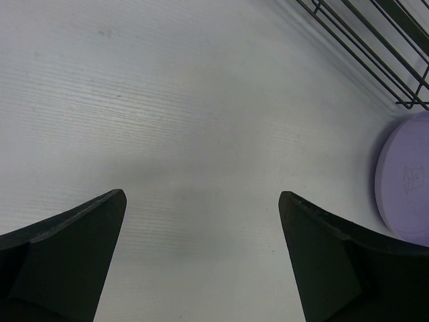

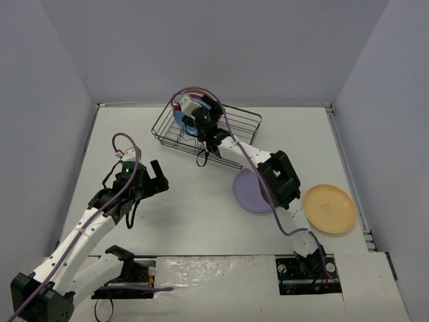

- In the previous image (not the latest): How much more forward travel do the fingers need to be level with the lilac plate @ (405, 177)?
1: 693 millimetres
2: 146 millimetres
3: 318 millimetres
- 2
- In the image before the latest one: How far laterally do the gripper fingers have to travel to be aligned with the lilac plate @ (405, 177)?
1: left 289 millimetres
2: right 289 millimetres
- 2
